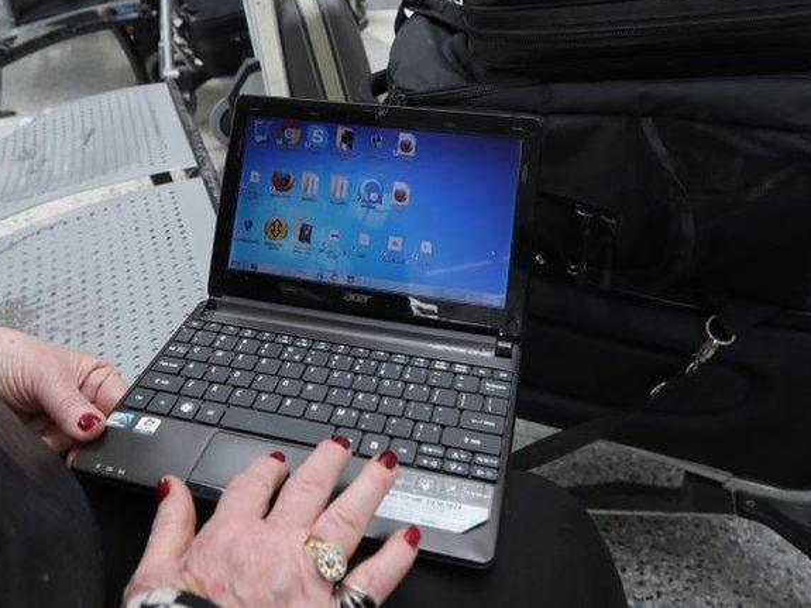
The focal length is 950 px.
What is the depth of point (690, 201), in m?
0.727
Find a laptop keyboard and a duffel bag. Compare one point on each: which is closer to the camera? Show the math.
Laptop keyboard: pixel (330, 397), depth ≈ 64.6 cm
Duffel bag: pixel (683, 165), depth ≈ 72.6 cm
Compare the depths: 64.6 < 72.6
Closer to the camera: laptop keyboard
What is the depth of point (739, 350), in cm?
78.7
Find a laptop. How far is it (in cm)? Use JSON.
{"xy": [353, 316], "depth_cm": 71.3}
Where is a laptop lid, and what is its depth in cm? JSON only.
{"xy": [378, 212], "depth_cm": 71.1}
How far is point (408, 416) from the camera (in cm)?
63.1
